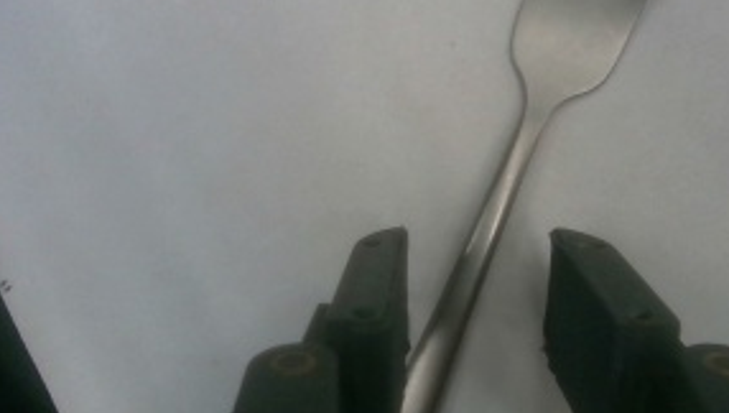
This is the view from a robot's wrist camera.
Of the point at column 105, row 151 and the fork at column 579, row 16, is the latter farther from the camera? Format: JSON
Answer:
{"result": false}
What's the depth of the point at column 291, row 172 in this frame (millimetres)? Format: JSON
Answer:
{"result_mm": 126}
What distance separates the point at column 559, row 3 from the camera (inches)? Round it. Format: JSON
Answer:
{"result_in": 5}
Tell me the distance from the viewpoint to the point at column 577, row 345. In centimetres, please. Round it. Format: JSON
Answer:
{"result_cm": 8}
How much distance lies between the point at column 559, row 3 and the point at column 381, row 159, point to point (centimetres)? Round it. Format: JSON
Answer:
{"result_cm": 5}
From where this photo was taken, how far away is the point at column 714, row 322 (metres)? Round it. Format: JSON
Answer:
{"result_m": 0.11}
